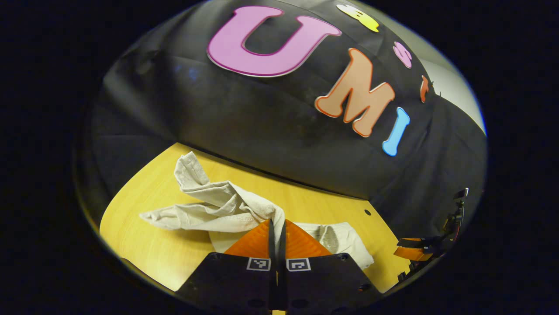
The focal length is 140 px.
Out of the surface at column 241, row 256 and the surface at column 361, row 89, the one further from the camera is the surface at column 361, row 89.
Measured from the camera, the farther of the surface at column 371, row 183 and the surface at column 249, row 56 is the surface at column 371, row 183.
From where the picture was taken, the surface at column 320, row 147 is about 50.0 cm away.
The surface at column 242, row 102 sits 37.7 cm from the camera.
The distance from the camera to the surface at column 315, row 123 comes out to 43.6 cm.
